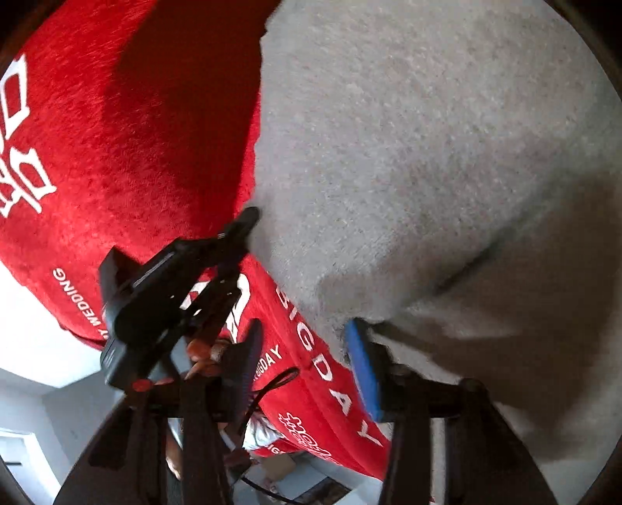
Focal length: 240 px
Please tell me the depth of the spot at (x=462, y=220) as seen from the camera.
8.5 cm
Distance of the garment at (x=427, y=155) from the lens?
8.6 cm
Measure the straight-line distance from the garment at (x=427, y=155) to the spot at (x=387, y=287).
7.2 cm
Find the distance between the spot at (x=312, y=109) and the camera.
13.2 cm
